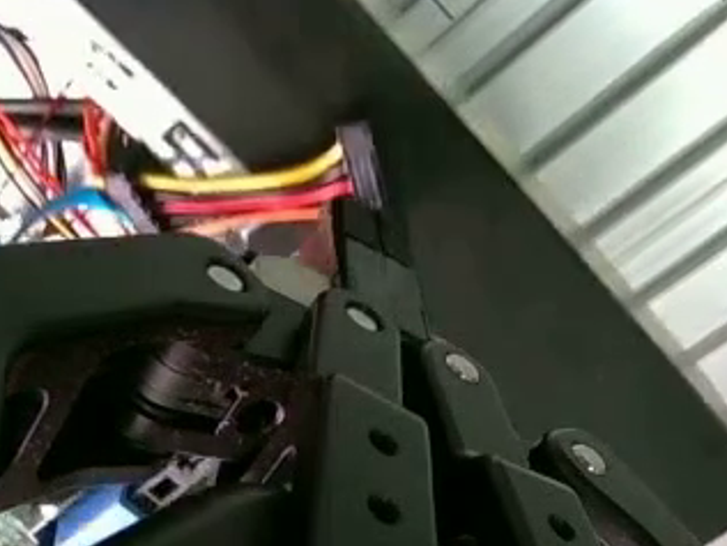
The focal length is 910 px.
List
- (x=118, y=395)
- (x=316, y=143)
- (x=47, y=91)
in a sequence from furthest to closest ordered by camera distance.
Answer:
(x=47, y=91), (x=316, y=143), (x=118, y=395)

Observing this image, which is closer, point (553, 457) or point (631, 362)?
point (553, 457)

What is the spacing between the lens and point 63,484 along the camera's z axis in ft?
0.334

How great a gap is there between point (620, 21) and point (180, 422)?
281 millimetres

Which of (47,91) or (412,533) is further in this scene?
(47,91)

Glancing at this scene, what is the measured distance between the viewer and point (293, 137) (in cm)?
17.3

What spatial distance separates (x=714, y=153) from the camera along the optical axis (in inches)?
14.51

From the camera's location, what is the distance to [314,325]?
117 millimetres

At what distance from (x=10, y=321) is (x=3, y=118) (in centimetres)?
20.8

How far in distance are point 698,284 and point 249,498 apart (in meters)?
0.342

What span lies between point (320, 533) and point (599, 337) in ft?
0.427

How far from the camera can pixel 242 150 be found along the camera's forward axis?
17.4 centimetres

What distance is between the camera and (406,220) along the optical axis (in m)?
0.181

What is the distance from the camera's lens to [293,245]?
186mm

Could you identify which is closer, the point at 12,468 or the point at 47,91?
the point at 12,468

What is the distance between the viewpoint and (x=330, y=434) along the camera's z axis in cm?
9.0

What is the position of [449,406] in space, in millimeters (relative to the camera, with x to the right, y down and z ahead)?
(11, 17, 119)

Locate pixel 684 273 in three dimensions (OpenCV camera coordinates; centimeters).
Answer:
(13.4, 0.0, 39.3)

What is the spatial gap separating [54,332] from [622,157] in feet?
1.027

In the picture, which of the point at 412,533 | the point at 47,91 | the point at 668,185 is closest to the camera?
the point at 412,533

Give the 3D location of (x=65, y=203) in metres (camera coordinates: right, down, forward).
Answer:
(-0.074, -0.017, 0.222)

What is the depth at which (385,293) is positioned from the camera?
0.142 meters

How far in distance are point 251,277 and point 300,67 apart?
2.39 inches
